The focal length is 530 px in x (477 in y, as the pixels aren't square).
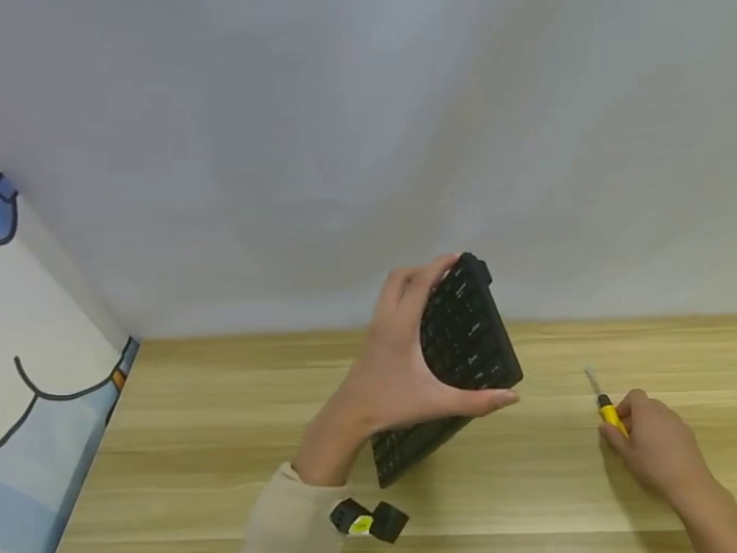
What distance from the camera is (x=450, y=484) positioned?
59.8 cm

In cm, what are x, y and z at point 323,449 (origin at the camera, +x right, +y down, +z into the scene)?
(-3.2, 13.8, 37.6)

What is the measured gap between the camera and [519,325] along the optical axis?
25.95 inches

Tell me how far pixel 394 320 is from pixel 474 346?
0.063 m

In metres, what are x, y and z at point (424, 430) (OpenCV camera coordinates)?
(0.048, 0.148, 0.445)

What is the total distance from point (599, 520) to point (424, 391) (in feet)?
1.180

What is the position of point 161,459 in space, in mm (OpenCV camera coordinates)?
(-245, 242, 636)

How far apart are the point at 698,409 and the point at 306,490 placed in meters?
0.457

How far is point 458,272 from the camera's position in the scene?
1.359 ft

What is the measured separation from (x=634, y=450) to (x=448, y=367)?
242mm

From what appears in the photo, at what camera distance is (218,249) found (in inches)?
25.24

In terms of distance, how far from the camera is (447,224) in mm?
595

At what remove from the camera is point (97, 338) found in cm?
69.8

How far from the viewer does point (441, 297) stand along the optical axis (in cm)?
43.1

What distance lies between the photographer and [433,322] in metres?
0.439

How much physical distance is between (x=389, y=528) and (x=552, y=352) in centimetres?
35.8

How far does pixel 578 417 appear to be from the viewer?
624 mm

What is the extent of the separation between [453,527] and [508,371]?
0.322 m
